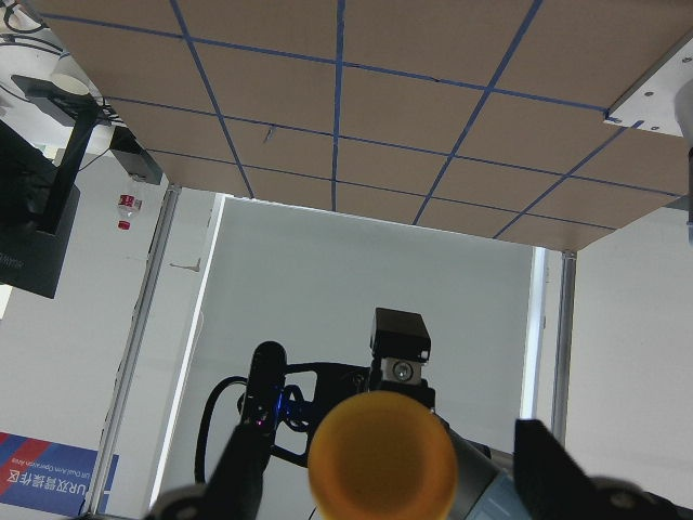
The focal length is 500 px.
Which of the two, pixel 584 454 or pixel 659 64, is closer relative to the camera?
pixel 659 64

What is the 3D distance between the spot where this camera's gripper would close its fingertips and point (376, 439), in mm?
12

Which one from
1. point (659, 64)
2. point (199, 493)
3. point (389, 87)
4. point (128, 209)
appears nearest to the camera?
point (199, 493)

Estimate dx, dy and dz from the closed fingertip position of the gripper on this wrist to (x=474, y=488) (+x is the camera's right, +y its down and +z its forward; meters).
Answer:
(0.092, 0.131, 0.256)

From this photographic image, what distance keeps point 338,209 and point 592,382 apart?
1.634 meters

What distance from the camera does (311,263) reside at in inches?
98.08

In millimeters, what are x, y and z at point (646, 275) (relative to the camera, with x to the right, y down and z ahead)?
(1455, 76, 2453)

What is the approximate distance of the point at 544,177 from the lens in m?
1.071

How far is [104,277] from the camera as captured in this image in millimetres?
2460

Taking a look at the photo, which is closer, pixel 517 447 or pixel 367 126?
pixel 517 447

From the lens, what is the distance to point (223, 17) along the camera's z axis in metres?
0.734

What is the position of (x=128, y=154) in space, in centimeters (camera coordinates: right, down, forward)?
(-58.7, -28.2, 134.1)

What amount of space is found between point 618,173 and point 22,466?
261.7cm

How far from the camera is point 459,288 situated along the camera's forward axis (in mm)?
2456

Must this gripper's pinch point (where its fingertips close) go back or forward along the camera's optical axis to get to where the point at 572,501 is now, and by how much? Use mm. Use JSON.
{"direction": "back", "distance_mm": 48}

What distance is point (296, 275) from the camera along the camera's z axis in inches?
97.60

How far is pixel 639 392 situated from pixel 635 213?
5.025ft

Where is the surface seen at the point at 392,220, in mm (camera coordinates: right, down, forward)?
(130, -118, 1502)

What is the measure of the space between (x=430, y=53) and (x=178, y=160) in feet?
2.622

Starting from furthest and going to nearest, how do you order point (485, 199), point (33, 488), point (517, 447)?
point (33, 488), point (485, 199), point (517, 447)

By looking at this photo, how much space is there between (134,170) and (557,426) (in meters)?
1.383

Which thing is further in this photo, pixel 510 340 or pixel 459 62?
pixel 510 340

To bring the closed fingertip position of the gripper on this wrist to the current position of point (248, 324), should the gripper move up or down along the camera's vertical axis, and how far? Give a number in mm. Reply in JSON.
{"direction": "down", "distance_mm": 253}

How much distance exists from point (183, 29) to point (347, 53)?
256mm

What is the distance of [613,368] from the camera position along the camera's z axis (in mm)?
2368

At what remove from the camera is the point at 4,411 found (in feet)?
7.575

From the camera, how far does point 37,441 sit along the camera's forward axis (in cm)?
228.3
